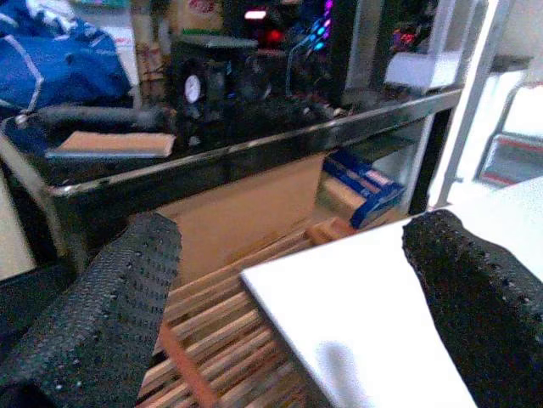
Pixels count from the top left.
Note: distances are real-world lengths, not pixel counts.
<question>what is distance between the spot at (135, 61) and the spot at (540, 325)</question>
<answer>Roughly 42.8 in in a straight line.</answer>
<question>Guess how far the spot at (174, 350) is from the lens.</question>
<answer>18.0 in from the camera.</answer>
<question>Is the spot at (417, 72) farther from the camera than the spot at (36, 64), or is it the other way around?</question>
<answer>That's the spot at (417, 72).</answer>
